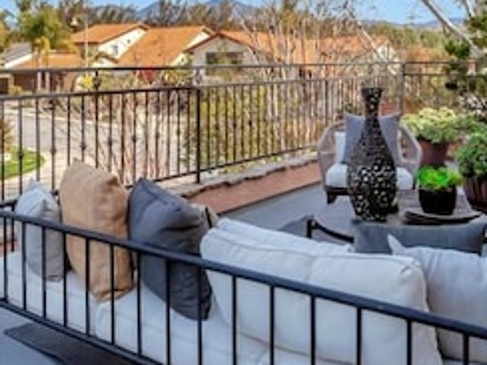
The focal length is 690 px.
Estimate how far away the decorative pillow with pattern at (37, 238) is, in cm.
273.8
